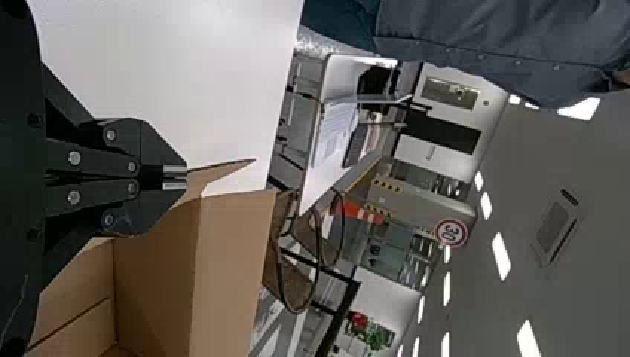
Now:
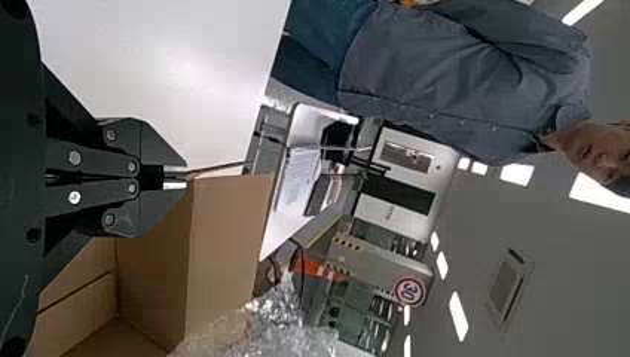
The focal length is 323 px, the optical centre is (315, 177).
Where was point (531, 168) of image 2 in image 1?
[596, 101]
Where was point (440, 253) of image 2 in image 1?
[484, 194]
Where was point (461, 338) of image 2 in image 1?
[502, 277]
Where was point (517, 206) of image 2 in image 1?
[576, 143]
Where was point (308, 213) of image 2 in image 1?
[346, 164]
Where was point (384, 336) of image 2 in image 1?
[424, 272]
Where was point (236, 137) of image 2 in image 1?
[267, 107]
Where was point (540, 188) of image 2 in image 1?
[606, 123]
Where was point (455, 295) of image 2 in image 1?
[498, 235]
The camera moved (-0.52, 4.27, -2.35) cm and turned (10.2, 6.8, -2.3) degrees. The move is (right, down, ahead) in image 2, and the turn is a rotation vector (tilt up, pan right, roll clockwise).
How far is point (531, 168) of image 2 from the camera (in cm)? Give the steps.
Match in image 1: (596, 101)
Lens distortion: small
With the camera's turn undone = (596, 101) rotated by (-10.2, -6.8, 2.3) degrees = (531, 173)
Parallax in y = 173 - 168 = 5 px, too small to triangulate
Estimated depth ~ 428.6 cm
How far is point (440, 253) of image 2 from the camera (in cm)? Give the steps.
Match in image 1: (484, 194)
Lens distortion: small
With the camera's turn undone = (484, 194) rotated by (-10.2, -6.8, 2.3) degrees = (440, 256)
Parallax in y = 256 - 253 = 3 px, too small to triangulate
Estimated depth ~ 775.8 cm
